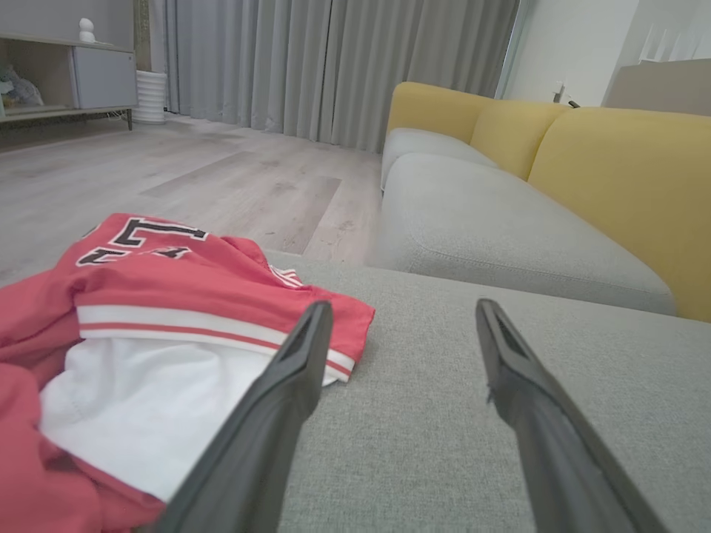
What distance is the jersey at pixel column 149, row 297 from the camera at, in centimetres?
The depth is 22.0 cm.
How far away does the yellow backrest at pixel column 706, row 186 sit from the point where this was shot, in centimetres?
65.7 cm, roughly.
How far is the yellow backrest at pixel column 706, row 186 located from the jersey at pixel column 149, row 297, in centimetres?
My estimate is 97.1 cm.
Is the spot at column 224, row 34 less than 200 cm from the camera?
no
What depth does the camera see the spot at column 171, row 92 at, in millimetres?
Estimated at 3547 mm.
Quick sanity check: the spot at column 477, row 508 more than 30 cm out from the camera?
no
